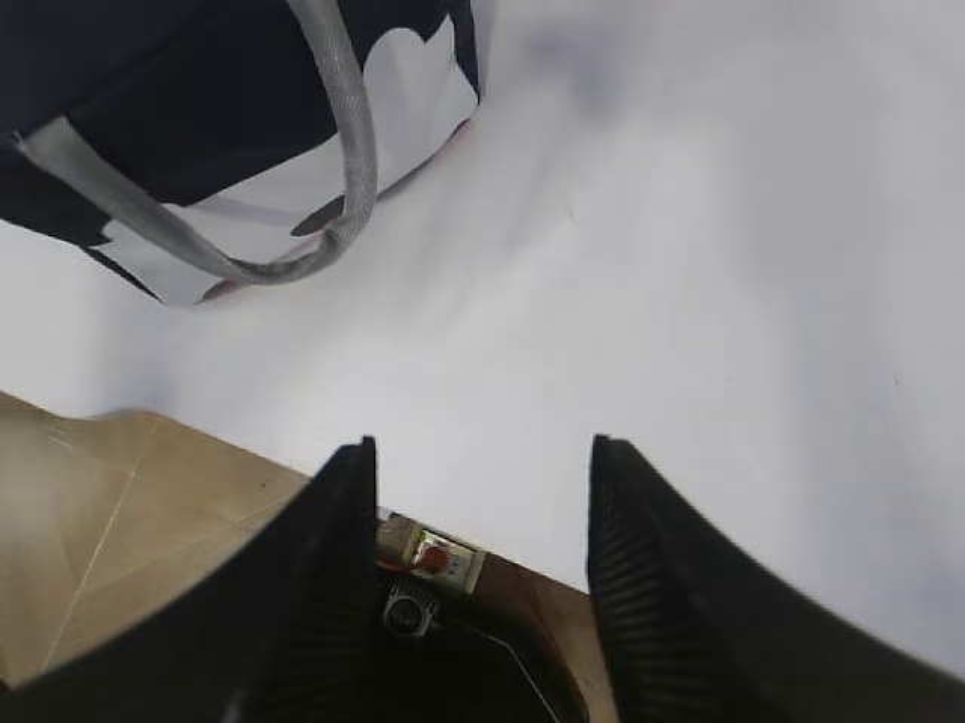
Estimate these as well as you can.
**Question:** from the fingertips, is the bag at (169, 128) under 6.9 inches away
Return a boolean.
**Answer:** false

